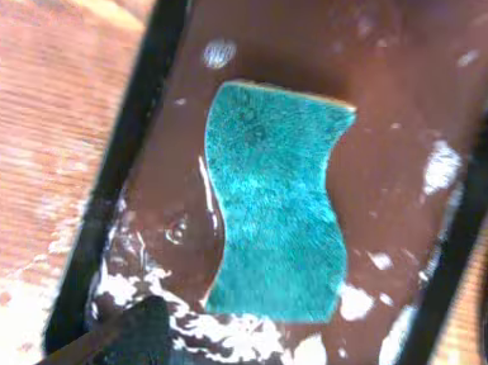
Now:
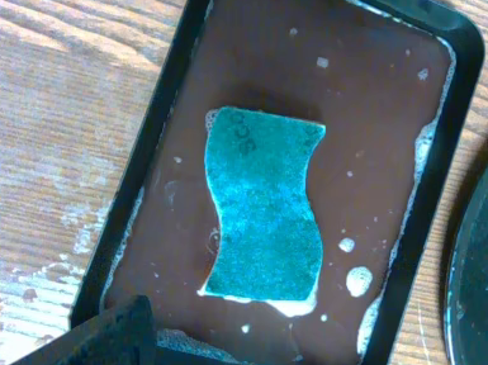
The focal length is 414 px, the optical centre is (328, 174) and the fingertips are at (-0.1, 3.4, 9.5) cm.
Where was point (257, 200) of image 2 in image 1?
[267, 201]
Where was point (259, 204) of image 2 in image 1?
[269, 206]
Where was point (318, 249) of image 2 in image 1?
[341, 256]
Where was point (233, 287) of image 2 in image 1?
[240, 302]
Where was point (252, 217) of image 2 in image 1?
[262, 221]
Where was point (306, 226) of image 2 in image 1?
[326, 229]
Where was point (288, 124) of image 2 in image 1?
[307, 107]
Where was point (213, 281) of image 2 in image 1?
[216, 296]
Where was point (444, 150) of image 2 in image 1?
out of view
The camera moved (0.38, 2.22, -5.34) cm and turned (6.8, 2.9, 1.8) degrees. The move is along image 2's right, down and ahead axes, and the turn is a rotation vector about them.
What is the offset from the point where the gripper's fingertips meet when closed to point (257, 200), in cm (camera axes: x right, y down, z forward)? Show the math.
In image 1: (267, 201)
Lens distortion: small
With the camera's turn undone = (267, 201) rotated by (-6.8, -2.9, -1.8) degrees = (246, 254)
Parallax in y = 254 - 200 = 54 px
Pixels from centre = 254 - 174 = 80 px
Depth = (focal length * move down - pixels from centre * move ahead) / parallax = (414 * 2.22 - 80 * (-5.34)) / 54 = (919.08 - (-427.2)) / 54 = 1346.28 / 54 = 24.9 cm
Right of the camera = (x - centre x) * depth / focal length = (257 - 328) * 24.9 / 414 = -4.3 cm
Down from the camera = (y - centre y) * depth / focal length = (200 - 174) * 24.9 / 414 = 1.6 cm
Offset = (right, down, depth) - fingertips = (-4.3, 1.6, 24.9) - (-0.1, 3.4, 9.5) = (-4.2, -1.8, 15.4) cm
Between the fingers? no
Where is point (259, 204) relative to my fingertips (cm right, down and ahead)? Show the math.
In image 1: (269, 206)
Lens distortion: small
With the camera's turn undone = (269, 206) rotated by (-6.8, -2.9, -1.8) degrees = (248, 259)
Parallax in y = 259 - 204 = 55 px
Pixels from centre = 259 - 174 = 85 px
Depth = (focal length * move down - pixels from centre * move ahead) / parallax = (414 * 2.22 - 85 * (-5.34)) / 55 = (919.08 - (-453.9)) / 55 = 1372.98 / 55 = 25.0 cm
Right of the camera = (x - centre x) * depth / focal length = (259 - 328) * 25.0 / 414 = -4.2 cm
Down from the camera = (y - centre y) * depth / focal length = (204 - 174) * 25.0 / 414 = 1.8 cm
Offset = (right, down, depth) - fingertips = (-4.2, 1.8, 25.0) - (-0.1, 3.4, 9.5) = (-4.1, -1.6, 15.5) cm
Between the fingers? no
